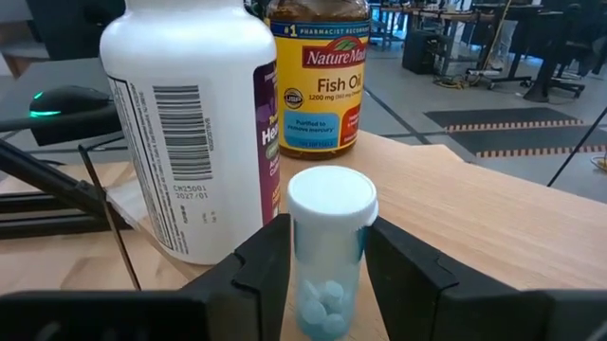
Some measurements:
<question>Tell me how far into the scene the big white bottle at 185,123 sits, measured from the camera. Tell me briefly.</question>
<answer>107 mm, roughly.</answer>
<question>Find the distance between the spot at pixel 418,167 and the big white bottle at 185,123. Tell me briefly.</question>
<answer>I'd say 173 mm.</answer>
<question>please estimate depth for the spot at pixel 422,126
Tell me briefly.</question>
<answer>About 2814 mm.</answer>
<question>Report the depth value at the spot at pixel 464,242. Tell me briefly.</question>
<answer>Estimated at 157 mm.</answer>
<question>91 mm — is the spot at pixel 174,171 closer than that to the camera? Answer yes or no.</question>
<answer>no</answer>
